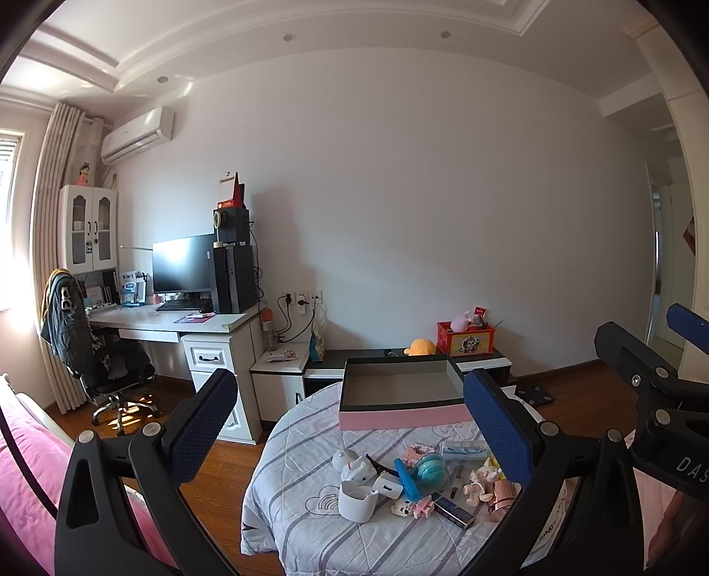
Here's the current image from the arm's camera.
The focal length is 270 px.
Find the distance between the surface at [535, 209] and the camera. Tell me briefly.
About 1.58 metres.
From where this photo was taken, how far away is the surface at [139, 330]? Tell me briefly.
Somewhere near 1.22 metres.
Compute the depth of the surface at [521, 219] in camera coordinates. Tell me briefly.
Looks like 1.59 metres.
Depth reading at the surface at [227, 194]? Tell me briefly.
Maybe 1.39 metres.
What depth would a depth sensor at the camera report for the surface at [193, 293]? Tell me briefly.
Estimated at 1.66 metres.
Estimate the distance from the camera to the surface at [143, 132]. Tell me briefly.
1.42 metres or so.
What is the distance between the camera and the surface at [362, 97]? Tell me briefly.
Roughly 1.53 metres from the viewpoint.
